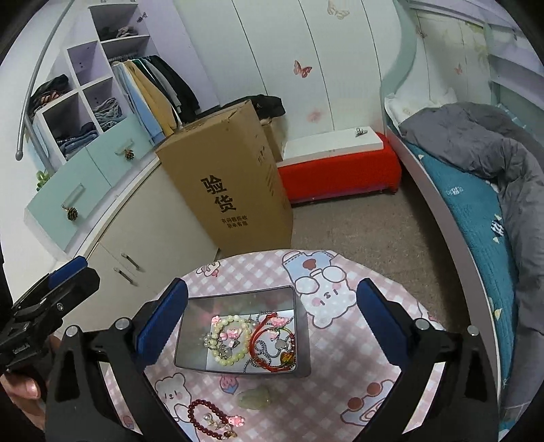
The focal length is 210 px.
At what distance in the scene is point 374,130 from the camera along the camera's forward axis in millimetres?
1267

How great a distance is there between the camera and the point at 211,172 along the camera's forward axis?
0.886 m

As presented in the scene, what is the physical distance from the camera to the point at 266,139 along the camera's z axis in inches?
41.80

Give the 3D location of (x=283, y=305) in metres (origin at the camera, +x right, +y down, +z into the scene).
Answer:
(0.014, 0.104, 0.245)

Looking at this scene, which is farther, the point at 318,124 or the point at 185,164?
the point at 318,124

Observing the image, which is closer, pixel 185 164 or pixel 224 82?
pixel 185 164

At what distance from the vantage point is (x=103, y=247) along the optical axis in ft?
1.902

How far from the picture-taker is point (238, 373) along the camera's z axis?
0.522 ft

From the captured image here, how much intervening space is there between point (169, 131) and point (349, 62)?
1.150 meters

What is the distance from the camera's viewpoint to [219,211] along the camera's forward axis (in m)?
1.053

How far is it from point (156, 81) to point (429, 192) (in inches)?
60.03

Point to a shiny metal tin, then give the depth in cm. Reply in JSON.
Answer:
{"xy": [237, 299], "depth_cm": 23.3}

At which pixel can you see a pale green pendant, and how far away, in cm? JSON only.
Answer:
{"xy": [255, 398], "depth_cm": 17.9}

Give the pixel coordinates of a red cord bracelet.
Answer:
[261,343]

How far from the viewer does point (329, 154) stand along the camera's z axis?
3.813 ft

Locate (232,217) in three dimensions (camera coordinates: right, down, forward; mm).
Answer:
(-204, -21, 1074)

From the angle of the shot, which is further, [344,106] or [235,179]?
[344,106]

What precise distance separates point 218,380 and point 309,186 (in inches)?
46.86

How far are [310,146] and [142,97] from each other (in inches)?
40.79

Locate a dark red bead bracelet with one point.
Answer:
[203, 418]

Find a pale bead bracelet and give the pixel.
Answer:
[227,340]

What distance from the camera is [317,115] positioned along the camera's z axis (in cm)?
127.6
